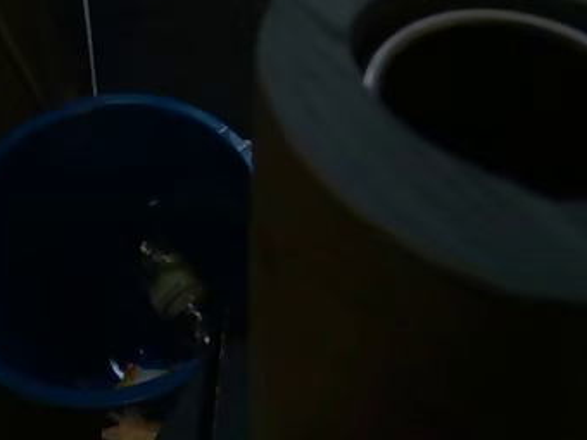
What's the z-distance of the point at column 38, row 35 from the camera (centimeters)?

Roughly 77.1 cm from the viewpoint.

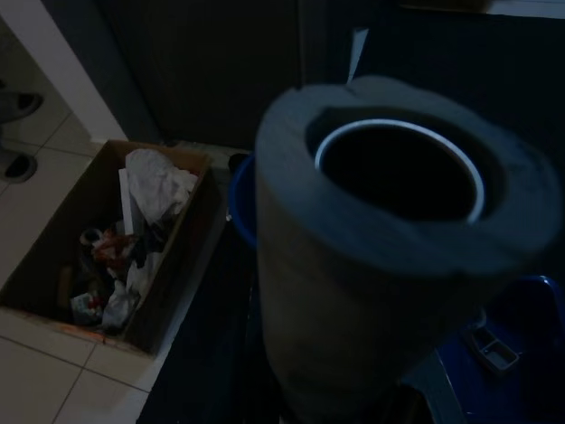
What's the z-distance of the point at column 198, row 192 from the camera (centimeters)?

Roughly 88.3 cm from the viewpoint.

